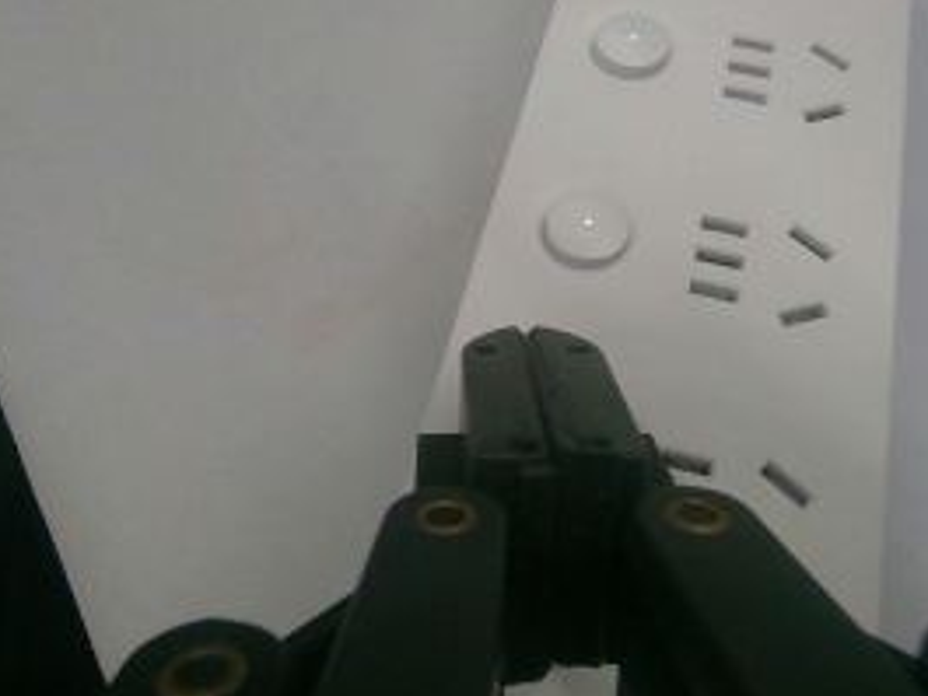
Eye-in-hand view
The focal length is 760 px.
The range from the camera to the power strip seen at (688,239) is 12 cm.
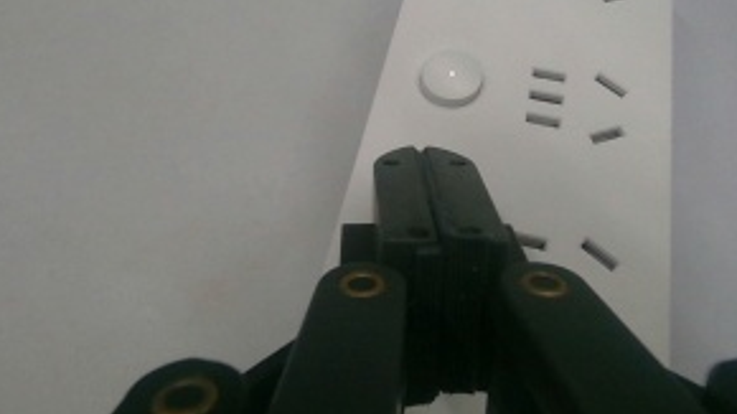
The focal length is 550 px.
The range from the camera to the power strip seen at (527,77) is 13 cm.
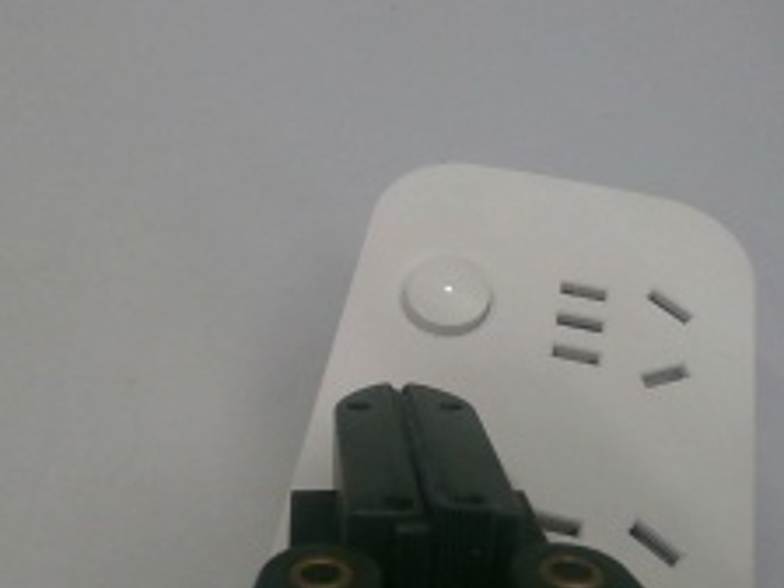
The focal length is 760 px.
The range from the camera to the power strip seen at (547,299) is 13 cm.
